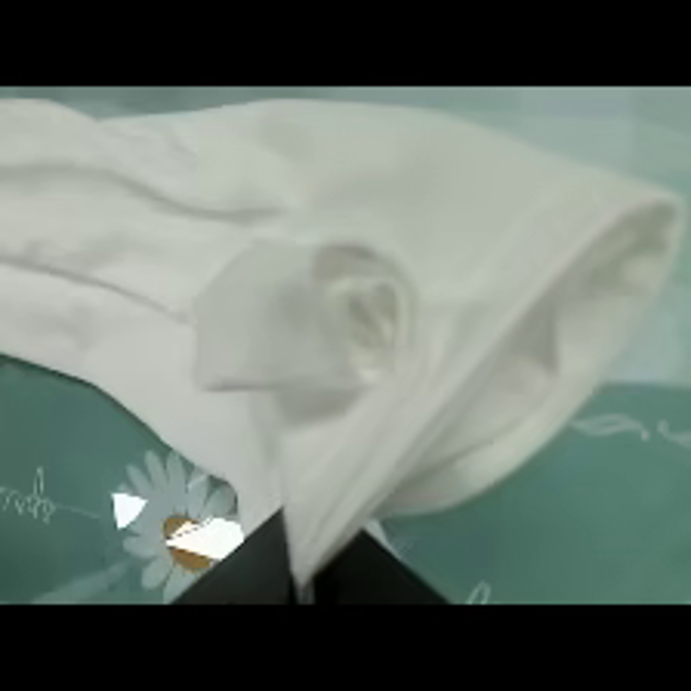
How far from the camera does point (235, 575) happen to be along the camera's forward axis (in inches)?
5.58

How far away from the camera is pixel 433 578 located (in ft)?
1.053

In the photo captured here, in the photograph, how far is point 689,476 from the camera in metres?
0.272

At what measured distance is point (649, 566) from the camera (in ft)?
0.934

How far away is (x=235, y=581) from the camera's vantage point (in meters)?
0.140
